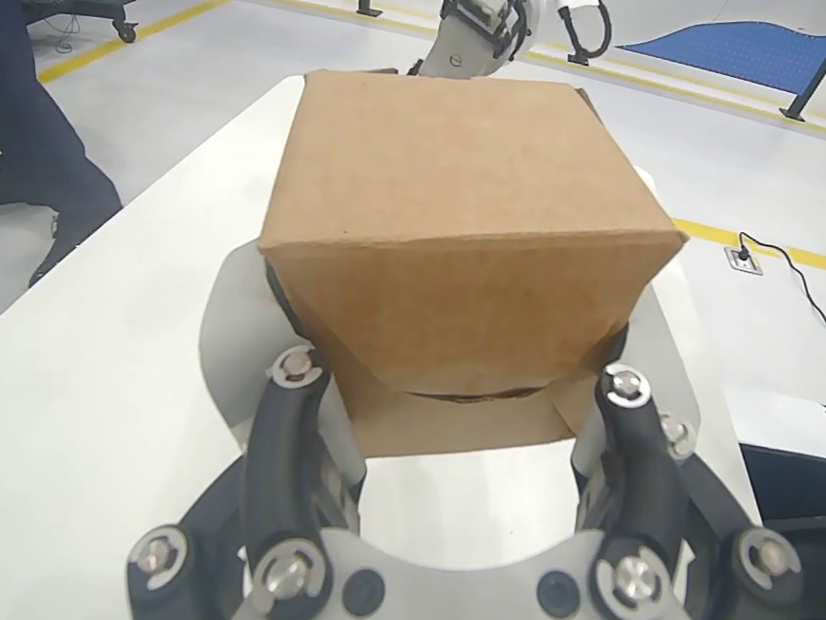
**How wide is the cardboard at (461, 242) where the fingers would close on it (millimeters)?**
73 mm

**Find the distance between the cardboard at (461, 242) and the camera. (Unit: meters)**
0.080 m

